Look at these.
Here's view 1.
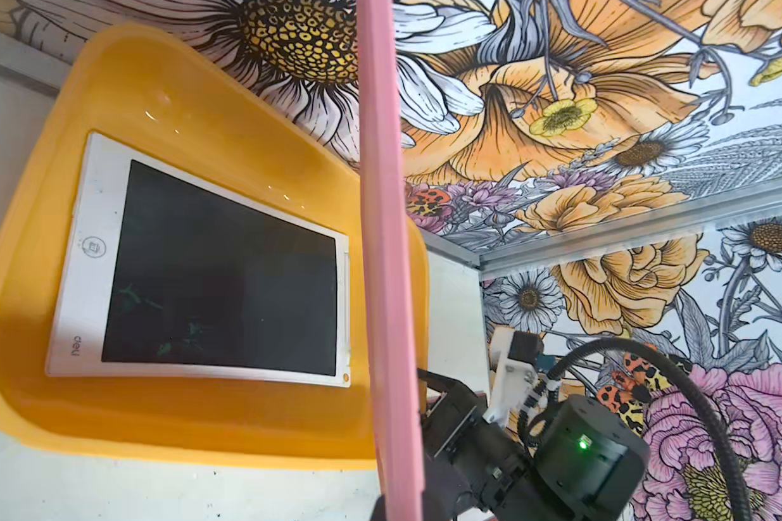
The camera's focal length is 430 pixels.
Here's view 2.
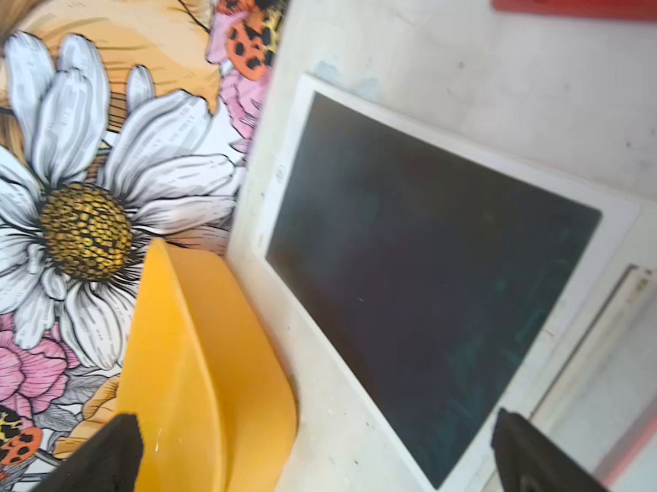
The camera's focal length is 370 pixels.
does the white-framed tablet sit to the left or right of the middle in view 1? Left.
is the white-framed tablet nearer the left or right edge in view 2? Right.
